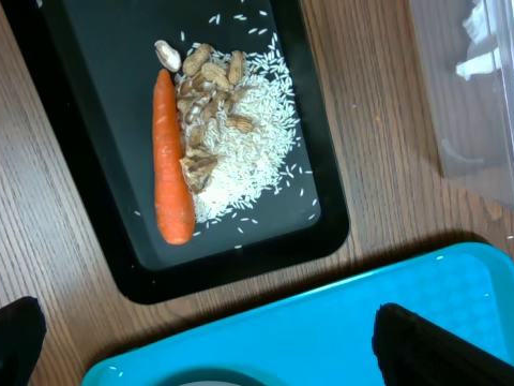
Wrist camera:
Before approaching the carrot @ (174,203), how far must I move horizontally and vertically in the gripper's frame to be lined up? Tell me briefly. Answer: The gripper should go 0.028m left and 0.052m down.
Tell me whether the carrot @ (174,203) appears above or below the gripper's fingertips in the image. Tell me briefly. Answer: The carrot @ (174,203) appears above the gripper's fingertips in the image.
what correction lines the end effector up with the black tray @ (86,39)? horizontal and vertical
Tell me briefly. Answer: The offset is 0.096m left and 0.062m up.
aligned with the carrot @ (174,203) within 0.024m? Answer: Nope
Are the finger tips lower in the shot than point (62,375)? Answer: Nope.
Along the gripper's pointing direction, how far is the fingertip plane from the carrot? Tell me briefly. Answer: It's 0.166m.
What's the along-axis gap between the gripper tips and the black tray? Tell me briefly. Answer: About 0.221m.
